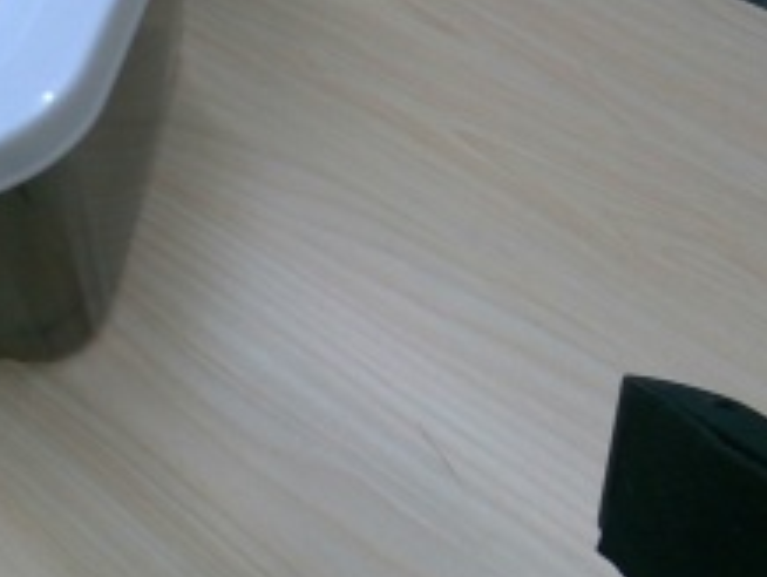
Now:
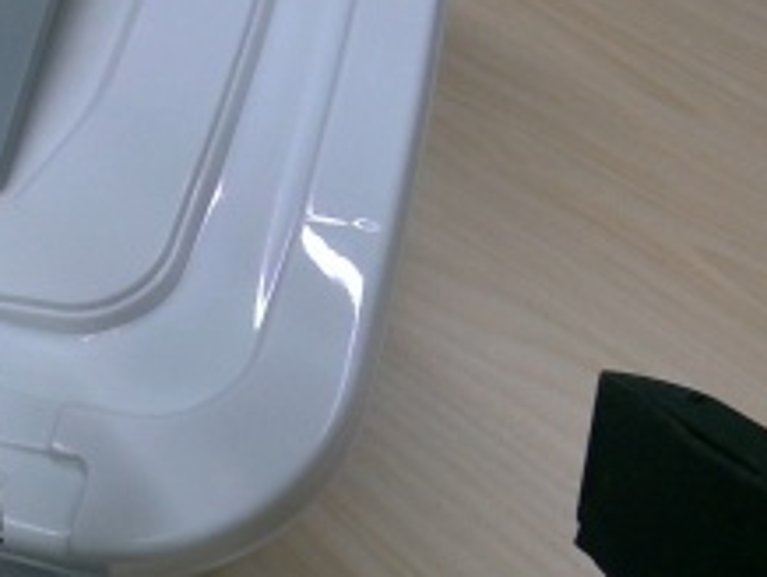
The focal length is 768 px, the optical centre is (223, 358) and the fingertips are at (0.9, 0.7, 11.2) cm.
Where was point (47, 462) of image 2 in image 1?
out of view
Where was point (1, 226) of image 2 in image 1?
out of view
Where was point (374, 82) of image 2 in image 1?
out of view
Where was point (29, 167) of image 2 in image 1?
out of view
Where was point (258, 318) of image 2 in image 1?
[26, 32]
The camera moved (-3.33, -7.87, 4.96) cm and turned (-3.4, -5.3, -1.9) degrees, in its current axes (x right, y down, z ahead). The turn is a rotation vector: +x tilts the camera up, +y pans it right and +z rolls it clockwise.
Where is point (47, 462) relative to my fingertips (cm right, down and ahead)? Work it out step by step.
Same point in image 1: out of view, so can't triangulate
Depth by eye: about 12.7 cm
Right of the camera = (x - centre x) * depth / focal length = (47 - 223) * 12.7 / 768 = -2.9 cm
Down from the camera = (y - centre y) * depth / focal length = (462 - 358) * 12.7 / 768 = 1.7 cm
From the fingertips = (right, down, depth) - fingertips = (-2.9, 1.7, 12.7) - (0.9, 0.7, 11.2) = (-3.8, 1.0, 1.5) cm
Between the fingers? maybe
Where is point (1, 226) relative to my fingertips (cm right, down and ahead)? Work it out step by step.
Same point in image 1: out of view, so can't triangulate
Depth by eye: about 14.9 cm
Right of the camera = (x - centre x) * depth / focal length = (1 - 223) * 14.9 / 768 = -4.3 cm
Down from the camera = (y - centre y) * depth / focal length = (226 - 358) * 14.9 / 768 = -2.6 cm
From the fingertips = (right, down, depth) - fingertips = (-4.3, -2.6, 14.9) - (0.9, 0.7, 11.2) = (-5.2, -3.3, 3.7) cm
Between the fingers? no
